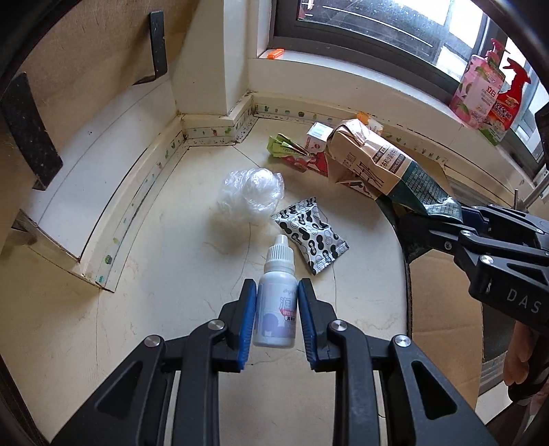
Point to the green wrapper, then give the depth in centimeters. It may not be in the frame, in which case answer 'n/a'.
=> (281, 145), 24.8 cm
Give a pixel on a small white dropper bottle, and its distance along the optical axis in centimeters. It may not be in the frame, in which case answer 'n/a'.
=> (276, 302), 10.9 cm
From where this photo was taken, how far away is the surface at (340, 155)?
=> 12.9 cm
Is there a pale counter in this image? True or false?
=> true
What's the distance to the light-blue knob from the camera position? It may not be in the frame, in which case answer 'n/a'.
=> n/a
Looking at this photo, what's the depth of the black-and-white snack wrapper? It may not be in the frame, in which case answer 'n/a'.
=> 20.4 cm
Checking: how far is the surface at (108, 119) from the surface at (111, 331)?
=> 22.2 cm
